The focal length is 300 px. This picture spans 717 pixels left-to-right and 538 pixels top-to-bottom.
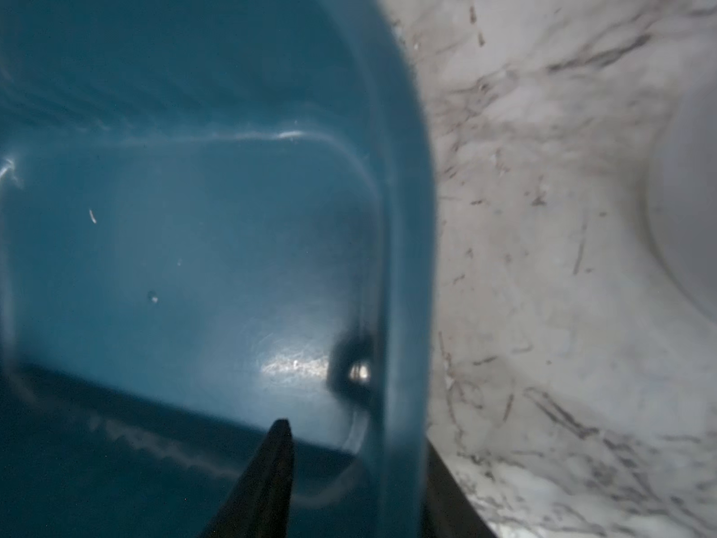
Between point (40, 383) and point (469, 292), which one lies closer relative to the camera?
point (469, 292)

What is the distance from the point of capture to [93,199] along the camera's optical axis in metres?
0.142

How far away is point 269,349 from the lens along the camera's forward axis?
4.96 inches

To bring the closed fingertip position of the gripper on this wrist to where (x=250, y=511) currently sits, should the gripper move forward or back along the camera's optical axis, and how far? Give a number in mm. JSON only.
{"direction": "back", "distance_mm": 33}

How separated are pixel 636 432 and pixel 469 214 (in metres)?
0.083

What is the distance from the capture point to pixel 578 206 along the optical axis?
0.110 m

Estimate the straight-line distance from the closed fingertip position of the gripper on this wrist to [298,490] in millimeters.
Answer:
46

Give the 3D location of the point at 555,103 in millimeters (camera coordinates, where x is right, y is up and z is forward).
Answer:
(70, 55, 113)

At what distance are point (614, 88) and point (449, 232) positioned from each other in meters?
0.070

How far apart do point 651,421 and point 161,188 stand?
0.202m

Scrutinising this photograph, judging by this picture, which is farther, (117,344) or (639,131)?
(117,344)

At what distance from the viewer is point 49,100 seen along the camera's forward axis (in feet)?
0.435

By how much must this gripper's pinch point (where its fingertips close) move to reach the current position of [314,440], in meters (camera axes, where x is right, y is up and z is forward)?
(-0.011, -0.015, 0.026)

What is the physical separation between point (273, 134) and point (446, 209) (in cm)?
7.6

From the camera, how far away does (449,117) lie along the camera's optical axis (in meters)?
0.121

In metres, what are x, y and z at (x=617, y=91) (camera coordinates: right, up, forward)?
(0.088, 0.057, 0.109)

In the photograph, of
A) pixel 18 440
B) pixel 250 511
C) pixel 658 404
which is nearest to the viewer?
pixel 250 511

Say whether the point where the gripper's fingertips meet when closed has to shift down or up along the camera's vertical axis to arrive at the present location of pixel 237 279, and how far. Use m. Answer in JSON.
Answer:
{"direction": "up", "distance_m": 0.046}

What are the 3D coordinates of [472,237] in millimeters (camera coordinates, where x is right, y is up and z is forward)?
(42, 11, 116)

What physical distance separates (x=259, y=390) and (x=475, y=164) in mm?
122

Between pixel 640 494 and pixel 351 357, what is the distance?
0.098 metres

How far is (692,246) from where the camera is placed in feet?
0.333

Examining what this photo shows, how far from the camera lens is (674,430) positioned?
0.100 metres

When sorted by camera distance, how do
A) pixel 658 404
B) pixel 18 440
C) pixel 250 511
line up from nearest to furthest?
pixel 250 511, pixel 658 404, pixel 18 440

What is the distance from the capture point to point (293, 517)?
0.385ft

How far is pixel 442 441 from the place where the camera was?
11.4 centimetres

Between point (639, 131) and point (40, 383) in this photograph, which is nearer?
point (639, 131)
